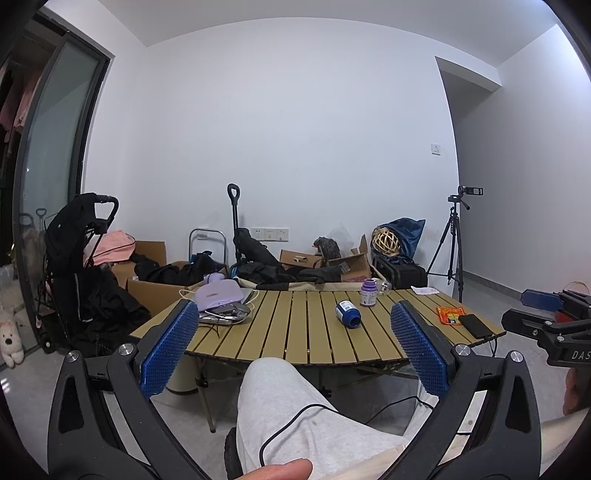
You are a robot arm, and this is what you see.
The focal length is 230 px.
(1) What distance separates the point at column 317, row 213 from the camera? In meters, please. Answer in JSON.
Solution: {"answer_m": 1.52}
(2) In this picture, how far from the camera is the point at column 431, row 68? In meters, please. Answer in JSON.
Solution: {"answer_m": 1.39}
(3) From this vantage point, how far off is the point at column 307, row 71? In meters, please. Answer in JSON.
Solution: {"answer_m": 1.44}
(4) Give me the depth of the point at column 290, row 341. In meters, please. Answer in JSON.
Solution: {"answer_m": 0.57}
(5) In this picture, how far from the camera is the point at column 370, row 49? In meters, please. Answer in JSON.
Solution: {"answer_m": 1.40}
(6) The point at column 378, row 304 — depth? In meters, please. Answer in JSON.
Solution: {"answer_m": 0.82}
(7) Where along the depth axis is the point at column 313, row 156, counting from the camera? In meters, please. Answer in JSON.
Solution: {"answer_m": 1.50}
